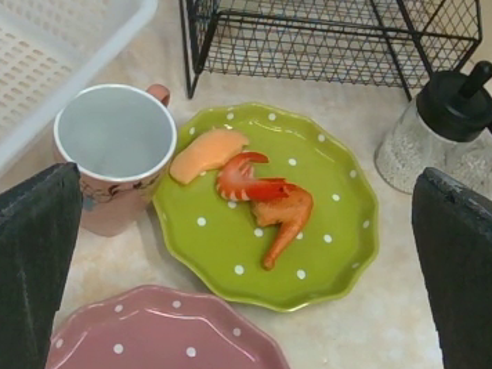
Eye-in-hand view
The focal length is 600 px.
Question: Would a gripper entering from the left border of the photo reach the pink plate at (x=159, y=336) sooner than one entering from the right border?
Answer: Yes

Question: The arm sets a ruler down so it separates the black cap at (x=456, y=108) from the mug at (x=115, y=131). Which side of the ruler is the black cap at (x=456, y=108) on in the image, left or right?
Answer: Right

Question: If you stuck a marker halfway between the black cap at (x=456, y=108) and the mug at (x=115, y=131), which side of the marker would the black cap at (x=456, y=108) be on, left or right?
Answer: Right

